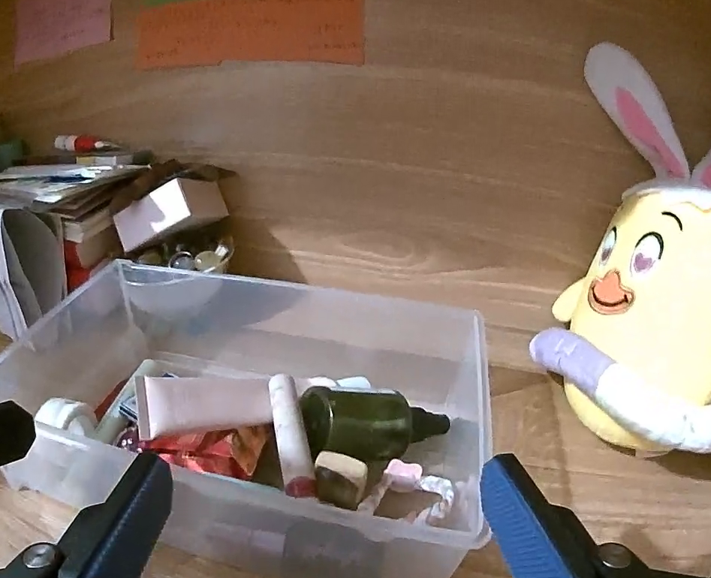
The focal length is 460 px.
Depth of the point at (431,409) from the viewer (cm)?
Looks like 30.8 centimeters.
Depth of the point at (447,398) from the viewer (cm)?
Looks like 30.7 centimeters.
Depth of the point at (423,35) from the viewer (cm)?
Looks like 31.2 centimeters.
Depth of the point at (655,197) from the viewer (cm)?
Looks like 24.2 centimeters.
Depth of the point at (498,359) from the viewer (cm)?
Looks like 36.0 centimeters.
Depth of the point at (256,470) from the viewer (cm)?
Looks like 22.7 centimeters.
